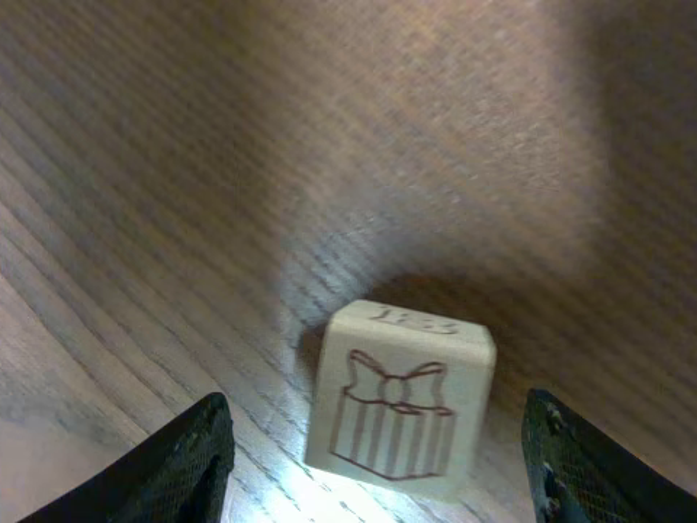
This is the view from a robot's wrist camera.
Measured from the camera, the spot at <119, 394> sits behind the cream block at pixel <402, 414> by 4.2 centimetres.
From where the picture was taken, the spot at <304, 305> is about 11.8 centimetres away.
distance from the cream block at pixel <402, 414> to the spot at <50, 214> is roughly 11.1 centimetres
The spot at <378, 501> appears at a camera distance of 11.5 centimetres.
